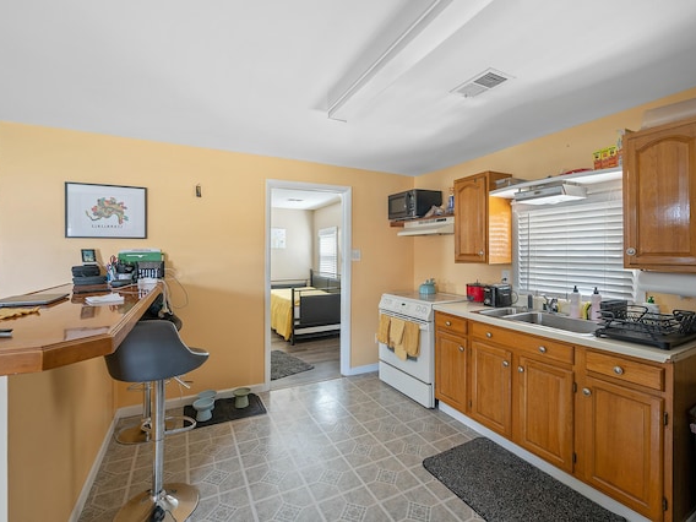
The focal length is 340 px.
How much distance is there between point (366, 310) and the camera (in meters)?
4.16

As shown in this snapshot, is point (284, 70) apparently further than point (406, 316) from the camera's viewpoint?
No

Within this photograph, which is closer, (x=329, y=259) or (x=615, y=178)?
(x=615, y=178)

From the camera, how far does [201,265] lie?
3306 mm

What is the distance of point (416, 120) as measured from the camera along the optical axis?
2.63 m

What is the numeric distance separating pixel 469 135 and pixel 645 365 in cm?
209

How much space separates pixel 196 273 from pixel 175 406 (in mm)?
1260

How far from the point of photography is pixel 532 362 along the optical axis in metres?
2.23

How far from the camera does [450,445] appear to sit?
99.8 inches

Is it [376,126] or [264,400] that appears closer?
[376,126]

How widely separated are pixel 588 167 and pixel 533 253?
0.80m

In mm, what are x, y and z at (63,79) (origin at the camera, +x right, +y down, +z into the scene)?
(-1709, -1095, 2071)

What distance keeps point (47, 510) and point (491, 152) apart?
13.0ft

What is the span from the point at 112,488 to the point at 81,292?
48.2 inches

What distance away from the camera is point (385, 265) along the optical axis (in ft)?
14.0

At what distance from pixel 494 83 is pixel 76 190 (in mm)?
3313

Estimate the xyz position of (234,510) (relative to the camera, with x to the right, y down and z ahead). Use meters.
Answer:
(-0.64, 1.41, 1.92)

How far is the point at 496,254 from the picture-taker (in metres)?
3.05

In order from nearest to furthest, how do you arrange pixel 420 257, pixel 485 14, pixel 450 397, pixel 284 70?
pixel 485 14, pixel 284 70, pixel 450 397, pixel 420 257

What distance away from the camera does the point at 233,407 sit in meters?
3.18

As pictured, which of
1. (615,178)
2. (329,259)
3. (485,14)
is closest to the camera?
(485,14)

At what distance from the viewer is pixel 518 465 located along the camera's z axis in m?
2.28

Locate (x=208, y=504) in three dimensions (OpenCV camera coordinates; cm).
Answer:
(-80, 141, 198)
